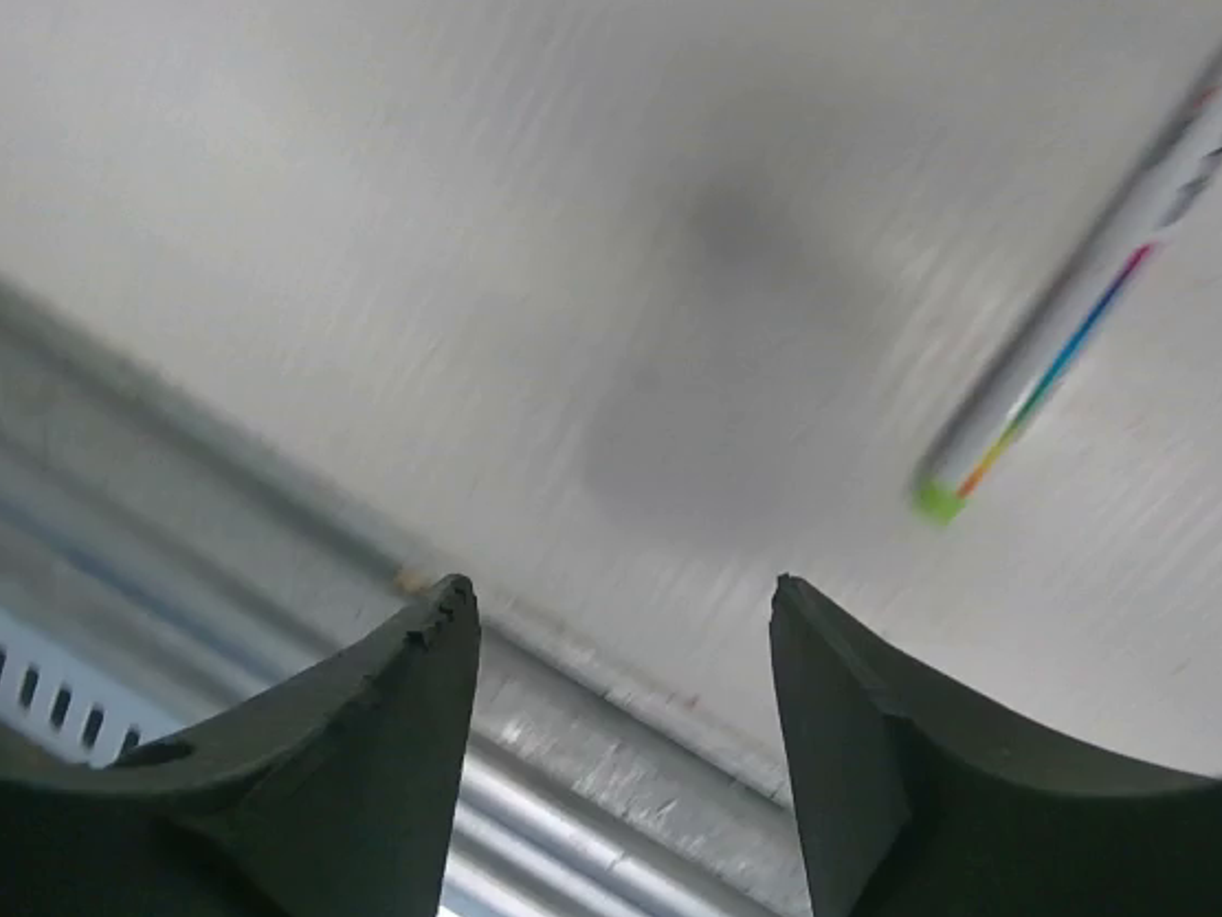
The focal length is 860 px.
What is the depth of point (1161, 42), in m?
0.152
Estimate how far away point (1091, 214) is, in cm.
16.2
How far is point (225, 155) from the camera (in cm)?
18.8
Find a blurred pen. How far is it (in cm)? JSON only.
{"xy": [1093, 293], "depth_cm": 16.5}
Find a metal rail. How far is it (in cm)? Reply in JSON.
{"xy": [587, 777], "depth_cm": 22.1}
